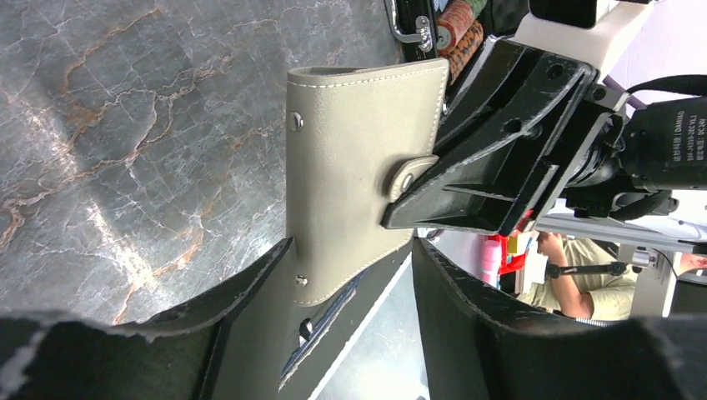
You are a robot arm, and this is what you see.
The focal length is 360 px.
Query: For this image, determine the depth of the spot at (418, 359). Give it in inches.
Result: Approximately 22.7 in.
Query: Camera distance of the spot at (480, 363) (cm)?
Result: Approximately 6.3 cm.
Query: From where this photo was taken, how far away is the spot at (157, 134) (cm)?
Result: Approximately 19.1 cm.
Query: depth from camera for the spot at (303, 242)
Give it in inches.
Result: Approximately 5.9 in.
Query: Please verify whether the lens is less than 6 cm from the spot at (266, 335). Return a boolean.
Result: False
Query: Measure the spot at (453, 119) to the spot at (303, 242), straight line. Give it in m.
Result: Approximately 0.109 m.
